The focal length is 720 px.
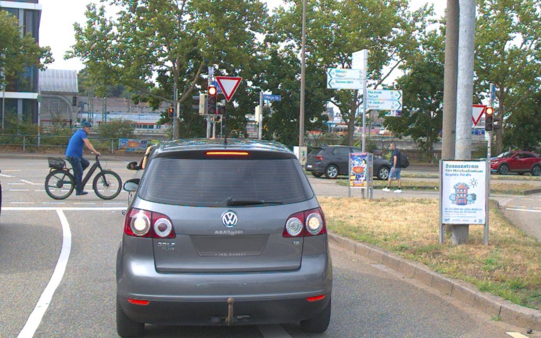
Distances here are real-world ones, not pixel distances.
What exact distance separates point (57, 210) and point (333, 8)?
3346 centimetres

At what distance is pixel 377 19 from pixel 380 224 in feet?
112

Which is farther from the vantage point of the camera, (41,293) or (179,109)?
(179,109)

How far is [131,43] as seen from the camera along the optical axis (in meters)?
43.3

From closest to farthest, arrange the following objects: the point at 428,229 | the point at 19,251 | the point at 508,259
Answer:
the point at 508,259 → the point at 19,251 → the point at 428,229

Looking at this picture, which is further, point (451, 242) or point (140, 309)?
point (451, 242)

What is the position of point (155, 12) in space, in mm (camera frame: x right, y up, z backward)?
(-6708, 8748, -42424)

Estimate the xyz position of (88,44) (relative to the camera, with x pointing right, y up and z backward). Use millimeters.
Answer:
(-10915, 7122, -43430)

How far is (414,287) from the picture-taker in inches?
316

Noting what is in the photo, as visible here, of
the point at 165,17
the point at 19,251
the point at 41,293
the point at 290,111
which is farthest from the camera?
the point at 290,111

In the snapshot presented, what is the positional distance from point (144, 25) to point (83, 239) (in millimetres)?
32972

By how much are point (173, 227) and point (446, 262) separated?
170 inches

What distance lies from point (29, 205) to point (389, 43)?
33.1 metres

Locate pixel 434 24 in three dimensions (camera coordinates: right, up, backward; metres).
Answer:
(11.75, 9.86, -51.33)

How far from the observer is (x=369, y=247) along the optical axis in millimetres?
10151

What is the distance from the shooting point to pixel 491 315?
6.66m

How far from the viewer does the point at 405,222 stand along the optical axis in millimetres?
13030

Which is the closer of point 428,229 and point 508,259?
point 508,259

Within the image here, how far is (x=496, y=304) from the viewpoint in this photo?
22.1ft

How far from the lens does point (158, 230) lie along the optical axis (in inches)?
211

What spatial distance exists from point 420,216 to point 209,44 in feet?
100

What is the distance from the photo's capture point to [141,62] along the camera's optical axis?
42920 mm

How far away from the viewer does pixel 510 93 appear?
56.2m
